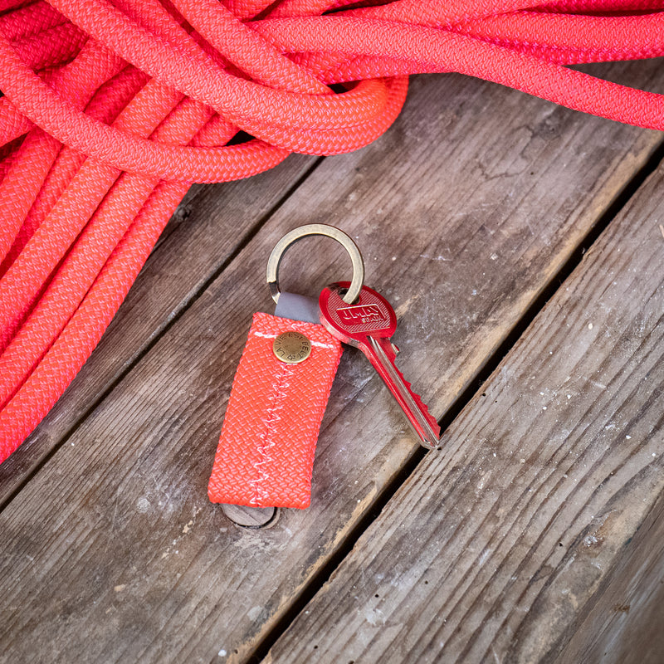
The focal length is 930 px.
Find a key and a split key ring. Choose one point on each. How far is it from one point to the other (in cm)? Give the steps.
Key: pixel (377, 348), depth ≈ 26.4 cm
Split key ring: pixel (326, 233), depth ≈ 26.6 cm
Offset in the image plane ≈ 3.6 cm
Depth offset = 26.6 - 26.4 = 0.2 cm
Distance = sqrt(offset in the image plane^2 + depth offset^2) = sqrt(3.6^2 + 0.2^2) = 3.6 cm
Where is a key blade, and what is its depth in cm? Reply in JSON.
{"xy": [402, 390], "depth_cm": 26.1}
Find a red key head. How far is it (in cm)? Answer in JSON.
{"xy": [356, 314], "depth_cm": 26.5}
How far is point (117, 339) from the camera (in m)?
0.281
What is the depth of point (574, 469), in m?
0.262
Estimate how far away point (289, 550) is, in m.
0.257
